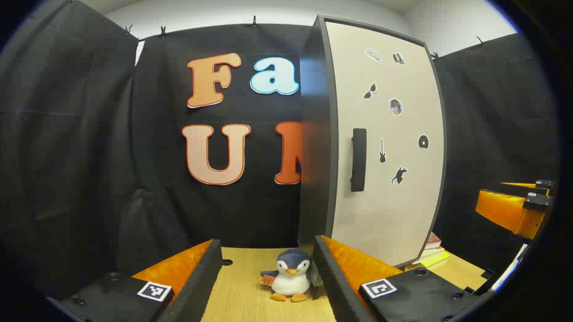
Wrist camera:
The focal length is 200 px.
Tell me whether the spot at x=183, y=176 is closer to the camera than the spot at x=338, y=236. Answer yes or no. No
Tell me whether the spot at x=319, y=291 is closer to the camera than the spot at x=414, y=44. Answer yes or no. No
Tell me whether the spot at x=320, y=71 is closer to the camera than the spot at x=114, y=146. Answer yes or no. Yes
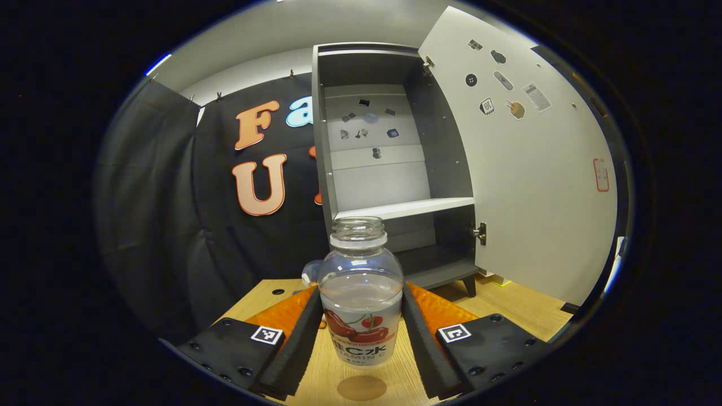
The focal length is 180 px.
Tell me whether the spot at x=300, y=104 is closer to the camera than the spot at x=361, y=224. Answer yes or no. No
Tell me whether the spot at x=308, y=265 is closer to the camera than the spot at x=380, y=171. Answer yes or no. Yes
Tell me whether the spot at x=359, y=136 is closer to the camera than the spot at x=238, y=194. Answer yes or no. Yes
